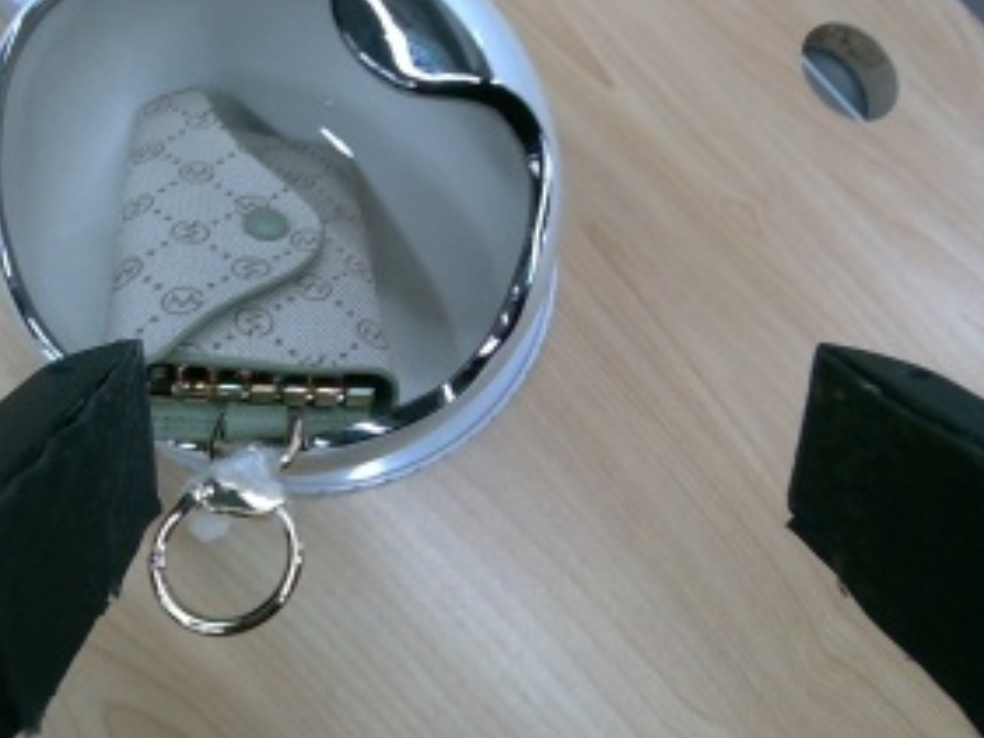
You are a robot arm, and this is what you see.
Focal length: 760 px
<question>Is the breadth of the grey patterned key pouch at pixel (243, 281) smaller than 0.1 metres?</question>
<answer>Yes</answer>
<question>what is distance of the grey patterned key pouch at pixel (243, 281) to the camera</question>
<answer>About 16.3 centimetres</answer>
